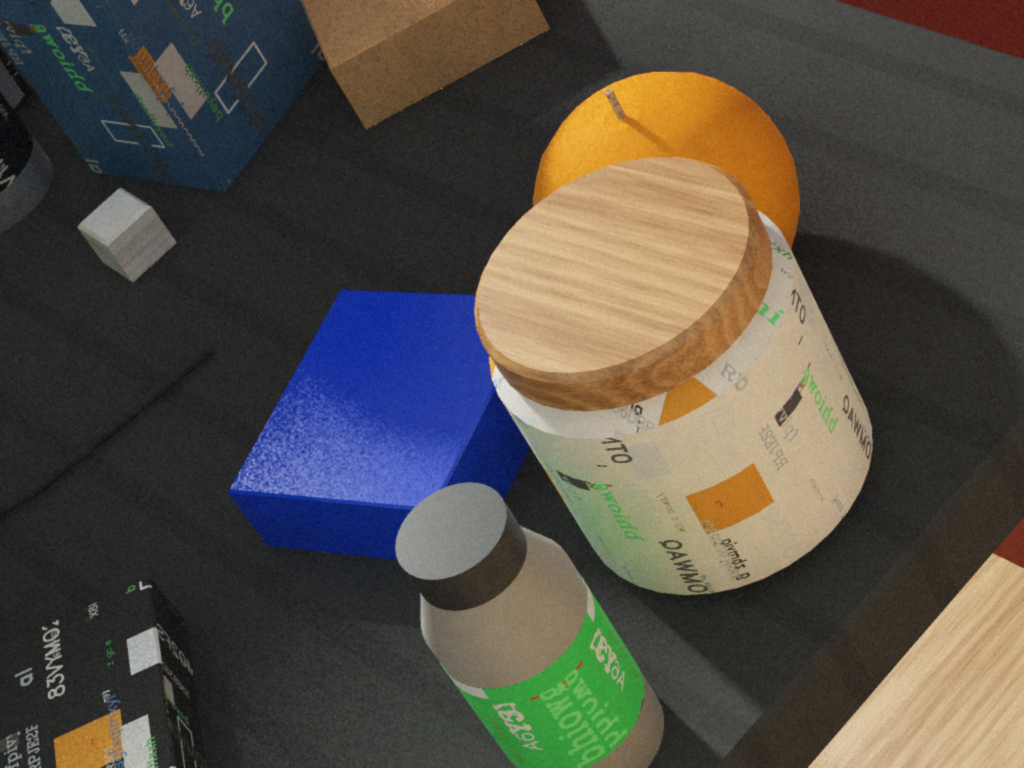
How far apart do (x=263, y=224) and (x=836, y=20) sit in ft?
0.692

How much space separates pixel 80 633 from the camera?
784 mm

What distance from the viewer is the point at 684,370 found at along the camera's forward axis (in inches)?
26.17

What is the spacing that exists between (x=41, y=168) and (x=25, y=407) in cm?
12.0

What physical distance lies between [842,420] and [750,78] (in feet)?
0.630

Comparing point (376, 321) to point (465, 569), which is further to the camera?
point (376, 321)

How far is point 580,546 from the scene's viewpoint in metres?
0.758

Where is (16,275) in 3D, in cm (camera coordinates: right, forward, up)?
(-18.1, 96.1, 4.0)

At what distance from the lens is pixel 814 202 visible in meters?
0.814

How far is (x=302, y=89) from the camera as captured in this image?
0.965m

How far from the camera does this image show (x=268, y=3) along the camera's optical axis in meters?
0.944

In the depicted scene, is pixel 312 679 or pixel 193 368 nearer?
pixel 312 679

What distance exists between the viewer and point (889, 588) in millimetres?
707

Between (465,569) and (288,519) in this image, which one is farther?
(288,519)

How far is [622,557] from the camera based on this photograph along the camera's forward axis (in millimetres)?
721

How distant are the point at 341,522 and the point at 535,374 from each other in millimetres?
127

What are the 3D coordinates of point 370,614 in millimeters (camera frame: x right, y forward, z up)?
(-42, 774, -68)
